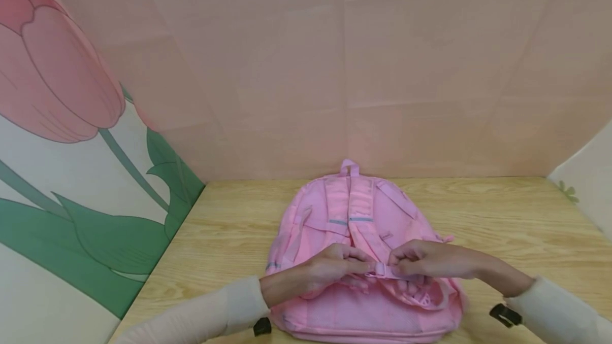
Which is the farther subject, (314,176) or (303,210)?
(314,176)

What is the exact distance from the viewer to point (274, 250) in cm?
54.5

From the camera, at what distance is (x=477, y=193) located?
67.4 cm

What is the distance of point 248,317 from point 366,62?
529mm

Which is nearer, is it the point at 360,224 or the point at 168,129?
the point at 360,224

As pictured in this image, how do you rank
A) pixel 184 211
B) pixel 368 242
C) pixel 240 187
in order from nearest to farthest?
pixel 368 242
pixel 184 211
pixel 240 187

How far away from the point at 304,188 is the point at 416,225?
0.294m

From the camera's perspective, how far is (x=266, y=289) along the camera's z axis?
355mm

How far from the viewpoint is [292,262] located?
1.592 feet

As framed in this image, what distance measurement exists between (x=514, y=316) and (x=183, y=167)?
79.1 cm

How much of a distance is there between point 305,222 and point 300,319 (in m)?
0.226

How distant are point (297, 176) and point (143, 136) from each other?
44.4 centimetres

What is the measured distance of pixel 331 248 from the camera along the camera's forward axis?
429 millimetres

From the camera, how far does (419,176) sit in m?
0.723

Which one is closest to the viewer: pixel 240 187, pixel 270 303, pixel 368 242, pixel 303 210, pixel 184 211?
pixel 270 303

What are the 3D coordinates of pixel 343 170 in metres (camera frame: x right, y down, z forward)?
(0.104, -0.005, 0.691)

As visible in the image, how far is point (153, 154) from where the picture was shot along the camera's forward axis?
60.7cm

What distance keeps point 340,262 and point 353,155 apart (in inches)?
14.16

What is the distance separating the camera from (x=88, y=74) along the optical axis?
45.1cm

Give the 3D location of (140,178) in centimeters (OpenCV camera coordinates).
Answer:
(-40.3, 1.8, 56.3)

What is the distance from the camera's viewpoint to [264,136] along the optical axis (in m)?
0.636

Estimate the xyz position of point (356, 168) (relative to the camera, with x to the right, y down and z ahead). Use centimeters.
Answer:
(14.6, -1.2, 70.3)

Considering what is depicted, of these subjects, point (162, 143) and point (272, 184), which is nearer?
point (162, 143)
